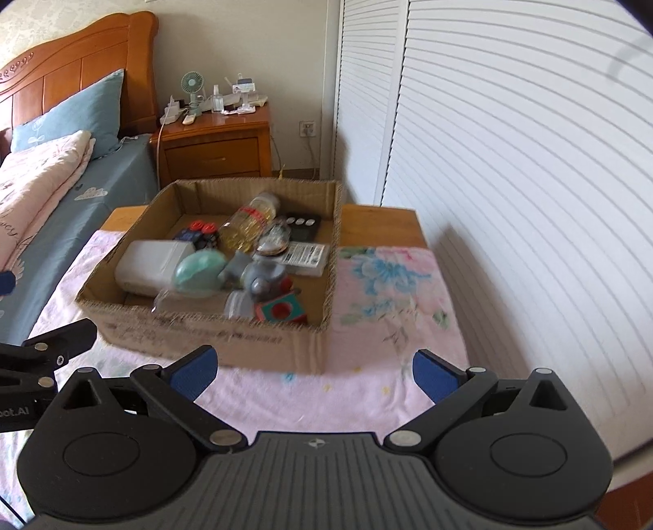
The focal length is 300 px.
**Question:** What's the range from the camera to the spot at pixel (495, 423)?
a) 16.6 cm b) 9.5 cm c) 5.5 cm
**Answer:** c)

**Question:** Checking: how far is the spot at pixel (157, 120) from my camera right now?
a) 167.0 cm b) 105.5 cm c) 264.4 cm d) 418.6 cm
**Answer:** b)

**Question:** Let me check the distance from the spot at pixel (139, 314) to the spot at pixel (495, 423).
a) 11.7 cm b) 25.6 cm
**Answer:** b)

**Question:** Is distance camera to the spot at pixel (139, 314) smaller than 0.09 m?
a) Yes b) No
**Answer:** b)

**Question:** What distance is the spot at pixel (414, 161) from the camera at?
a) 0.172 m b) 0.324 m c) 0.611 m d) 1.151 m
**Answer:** c)

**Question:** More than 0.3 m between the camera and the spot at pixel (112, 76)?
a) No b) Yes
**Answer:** b)

